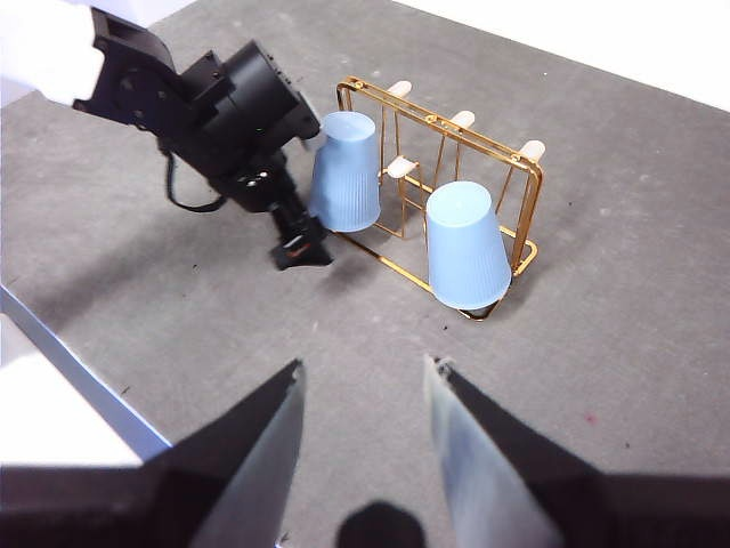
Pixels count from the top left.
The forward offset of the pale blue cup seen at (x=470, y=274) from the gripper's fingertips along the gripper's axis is 317 mm.
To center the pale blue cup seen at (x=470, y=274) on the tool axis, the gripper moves 88 mm to the right and 98 mm down.
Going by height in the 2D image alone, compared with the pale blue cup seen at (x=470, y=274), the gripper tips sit lower.
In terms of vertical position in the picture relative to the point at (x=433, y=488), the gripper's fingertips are further up.
